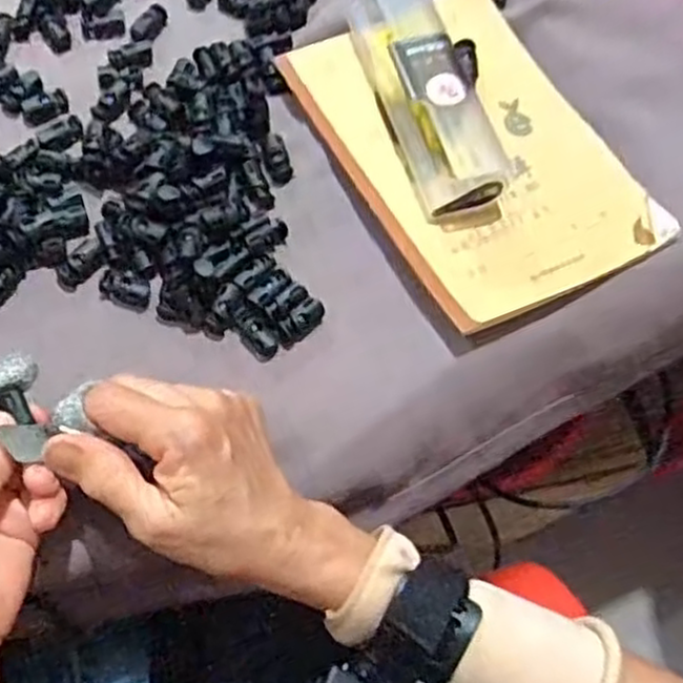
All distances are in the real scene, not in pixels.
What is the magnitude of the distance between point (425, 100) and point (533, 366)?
0.160m

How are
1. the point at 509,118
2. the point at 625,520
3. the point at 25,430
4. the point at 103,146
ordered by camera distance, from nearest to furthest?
1. the point at 25,430
2. the point at 103,146
3. the point at 509,118
4. the point at 625,520

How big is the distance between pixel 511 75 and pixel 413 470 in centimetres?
24.8

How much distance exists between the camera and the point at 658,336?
482 millimetres

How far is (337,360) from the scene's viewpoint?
0.423 m

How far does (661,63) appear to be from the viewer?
0.543 m

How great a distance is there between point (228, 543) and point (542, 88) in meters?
0.339

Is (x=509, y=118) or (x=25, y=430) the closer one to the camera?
(x=25, y=430)

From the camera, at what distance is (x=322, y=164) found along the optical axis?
46.4 cm

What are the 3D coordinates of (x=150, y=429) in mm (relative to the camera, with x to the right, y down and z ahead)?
(-81, 37, 313)

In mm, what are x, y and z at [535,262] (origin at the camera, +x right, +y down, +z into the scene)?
(101, -41, 448)

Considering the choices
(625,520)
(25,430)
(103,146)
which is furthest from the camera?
(625,520)

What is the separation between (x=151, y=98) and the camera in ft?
1.498

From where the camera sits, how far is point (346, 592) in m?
0.327

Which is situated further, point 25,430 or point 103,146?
point 103,146

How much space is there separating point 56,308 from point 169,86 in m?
0.155

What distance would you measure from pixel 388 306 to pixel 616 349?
14.1 cm

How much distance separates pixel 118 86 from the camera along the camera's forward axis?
1.515ft

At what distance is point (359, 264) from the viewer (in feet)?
1.472

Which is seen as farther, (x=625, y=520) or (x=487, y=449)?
(x=625, y=520)

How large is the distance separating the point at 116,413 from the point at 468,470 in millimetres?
229

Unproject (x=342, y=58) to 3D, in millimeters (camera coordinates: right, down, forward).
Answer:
(-4, -169, 490)

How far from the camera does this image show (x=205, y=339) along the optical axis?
40.4 cm
